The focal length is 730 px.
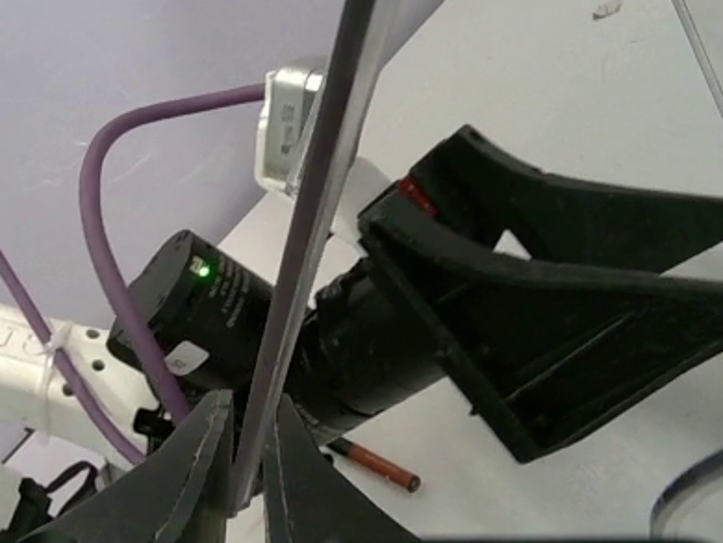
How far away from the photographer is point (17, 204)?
2.675ft

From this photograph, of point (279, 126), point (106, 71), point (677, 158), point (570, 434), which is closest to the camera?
point (570, 434)

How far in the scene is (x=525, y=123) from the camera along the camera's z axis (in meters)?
0.69

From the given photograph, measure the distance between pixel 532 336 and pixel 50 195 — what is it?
0.73 metres

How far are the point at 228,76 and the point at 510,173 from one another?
62.9 centimetres

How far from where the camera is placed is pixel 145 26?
81.2 cm

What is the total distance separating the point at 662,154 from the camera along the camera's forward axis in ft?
1.88

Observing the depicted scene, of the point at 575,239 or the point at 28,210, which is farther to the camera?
the point at 28,210

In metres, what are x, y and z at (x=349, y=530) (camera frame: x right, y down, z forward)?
(-0.001, 0.028, 0.078)

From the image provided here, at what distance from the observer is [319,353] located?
30.7 centimetres

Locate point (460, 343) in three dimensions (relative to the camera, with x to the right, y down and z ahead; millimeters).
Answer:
(32, 24, 242)

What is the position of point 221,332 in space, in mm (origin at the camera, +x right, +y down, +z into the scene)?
(-58, 25, 294)

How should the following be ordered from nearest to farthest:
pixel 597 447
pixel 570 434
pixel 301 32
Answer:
pixel 570 434 < pixel 597 447 < pixel 301 32

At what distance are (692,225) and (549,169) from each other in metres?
0.34

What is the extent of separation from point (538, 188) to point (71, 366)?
0.24 metres

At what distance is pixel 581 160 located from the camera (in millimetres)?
621

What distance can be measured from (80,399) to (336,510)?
294 mm

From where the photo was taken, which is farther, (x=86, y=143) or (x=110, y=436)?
(x=86, y=143)

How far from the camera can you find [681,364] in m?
0.23

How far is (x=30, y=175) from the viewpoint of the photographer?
0.81 m

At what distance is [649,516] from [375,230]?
276 millimetres

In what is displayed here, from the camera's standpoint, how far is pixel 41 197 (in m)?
0.82
